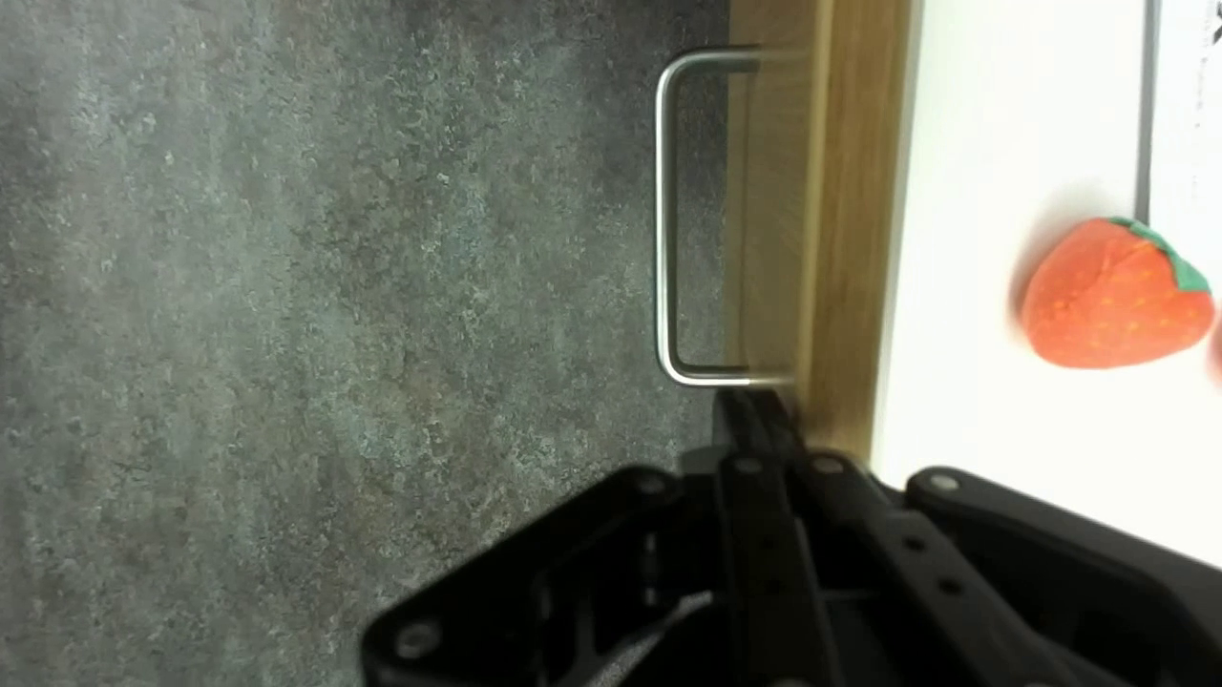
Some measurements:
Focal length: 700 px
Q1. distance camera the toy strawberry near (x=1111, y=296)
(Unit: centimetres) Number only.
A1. 23.3

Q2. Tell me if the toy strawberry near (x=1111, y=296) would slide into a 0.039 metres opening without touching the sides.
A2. no

